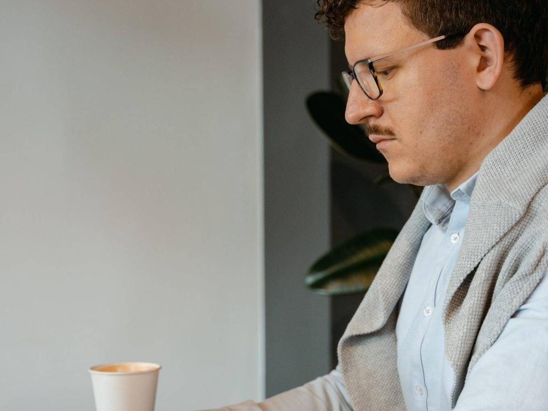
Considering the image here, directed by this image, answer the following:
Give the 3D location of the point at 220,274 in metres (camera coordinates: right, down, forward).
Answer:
(-0.15, 0.20, 2.43)

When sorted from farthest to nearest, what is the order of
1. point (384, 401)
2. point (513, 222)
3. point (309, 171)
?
point (309, 171) → point (384, 401) → point (513, 222)

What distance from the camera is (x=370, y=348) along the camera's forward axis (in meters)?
1.34

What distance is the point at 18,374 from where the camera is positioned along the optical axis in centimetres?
224

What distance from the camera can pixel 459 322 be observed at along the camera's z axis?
1.01 meters

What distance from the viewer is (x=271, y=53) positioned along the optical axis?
241 centimetres

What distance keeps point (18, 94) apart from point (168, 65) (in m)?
0.40

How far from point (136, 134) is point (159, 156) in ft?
0.28

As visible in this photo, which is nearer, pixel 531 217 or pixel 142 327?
pixel 531 217

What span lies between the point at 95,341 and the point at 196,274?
32cm

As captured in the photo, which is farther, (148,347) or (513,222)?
(148,347)

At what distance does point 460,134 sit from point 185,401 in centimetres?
145

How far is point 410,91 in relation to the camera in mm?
1203

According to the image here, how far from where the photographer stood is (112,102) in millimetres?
2327

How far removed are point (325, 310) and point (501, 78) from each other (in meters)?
1.10

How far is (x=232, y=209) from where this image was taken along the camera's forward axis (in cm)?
244

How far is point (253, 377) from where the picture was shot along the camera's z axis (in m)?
2.47

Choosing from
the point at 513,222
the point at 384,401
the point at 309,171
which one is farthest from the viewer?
the point at 309,171

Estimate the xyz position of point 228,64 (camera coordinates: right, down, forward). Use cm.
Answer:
(-13, -40, 244)

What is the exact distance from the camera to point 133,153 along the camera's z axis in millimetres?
2346

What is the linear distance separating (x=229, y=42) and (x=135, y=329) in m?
0.85

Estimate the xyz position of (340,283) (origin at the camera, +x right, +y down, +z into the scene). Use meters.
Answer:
(0.16, 0.18, 1.96)

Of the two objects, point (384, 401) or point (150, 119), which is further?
point (150, 119)
